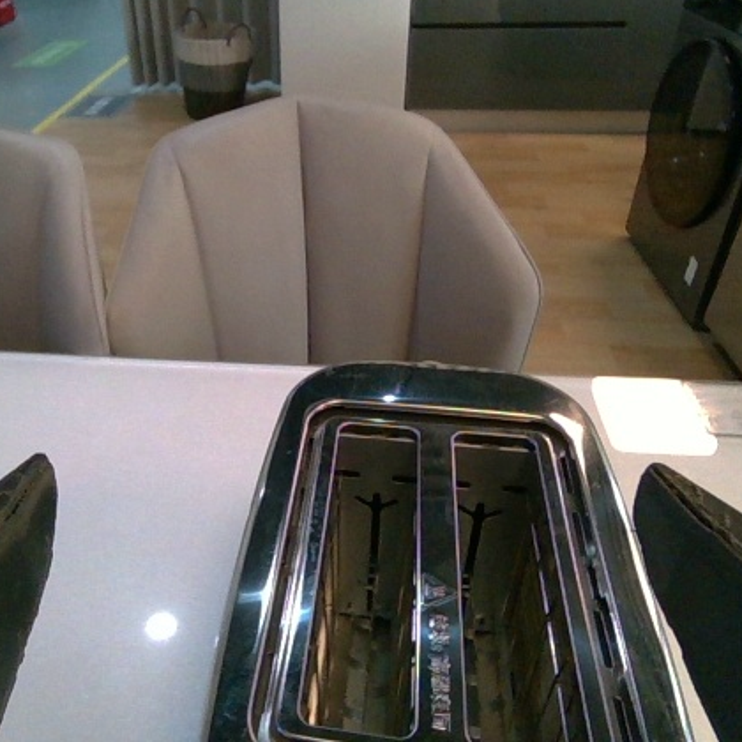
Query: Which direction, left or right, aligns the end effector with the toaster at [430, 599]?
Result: Pretty sure it's right.
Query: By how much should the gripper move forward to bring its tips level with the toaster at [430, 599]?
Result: 9.5 centimeters in the pointing direction.
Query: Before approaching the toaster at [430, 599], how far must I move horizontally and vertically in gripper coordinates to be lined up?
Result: It's 4.4 centimeters to the right and 14.4 centimeters down.
